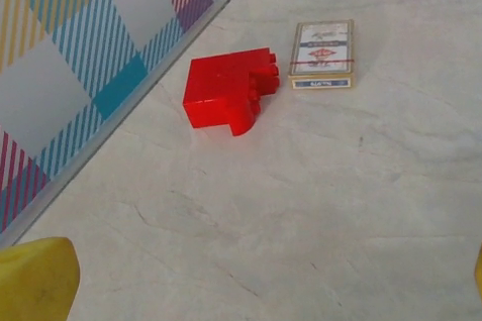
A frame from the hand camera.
Judging by the image, how wide do you think the red block at 228,91 is? (Unit: centimeters) Digits only.
8.9
Tell me how far it is between the red block at 228,91 and the small card deck at 321,54. (Unit: centimeters) Digits only.
9.9
